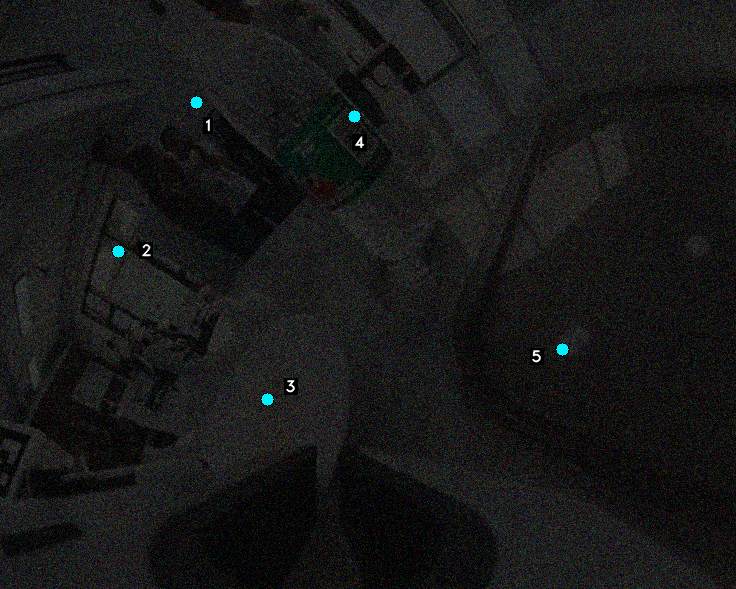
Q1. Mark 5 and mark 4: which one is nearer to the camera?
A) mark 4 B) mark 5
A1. B

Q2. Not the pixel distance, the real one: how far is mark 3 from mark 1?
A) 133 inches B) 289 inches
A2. A

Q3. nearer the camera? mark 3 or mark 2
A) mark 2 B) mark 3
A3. B

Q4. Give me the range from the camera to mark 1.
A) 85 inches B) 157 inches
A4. A

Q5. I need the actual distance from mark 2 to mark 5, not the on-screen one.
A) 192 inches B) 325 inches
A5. A

